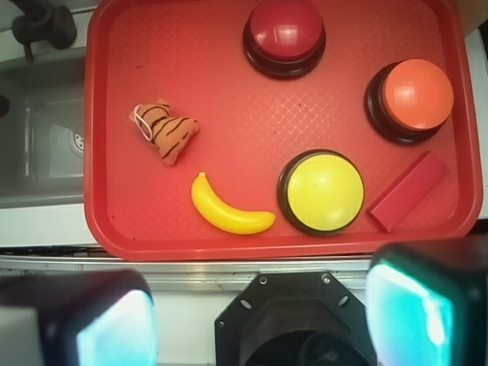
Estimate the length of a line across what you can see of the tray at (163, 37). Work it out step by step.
Real span ≈ 41.5 cm
Edges: (85, 123), (472, 106)
Apparent span = √((472 − 85)² + (123 − 106)²) = 387 px
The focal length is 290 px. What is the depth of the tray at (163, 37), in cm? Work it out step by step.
Distance = focal length × real span / apparent span = 290 × 41.5 / 387 = 31.1 cm
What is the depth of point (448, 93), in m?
0.281
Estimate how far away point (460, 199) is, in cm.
30.4
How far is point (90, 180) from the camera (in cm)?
28.8
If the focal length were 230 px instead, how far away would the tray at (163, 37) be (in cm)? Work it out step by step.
Distance = focal length × real span / apparent span = 230 × 41.5 / 387 = 24.7 cm
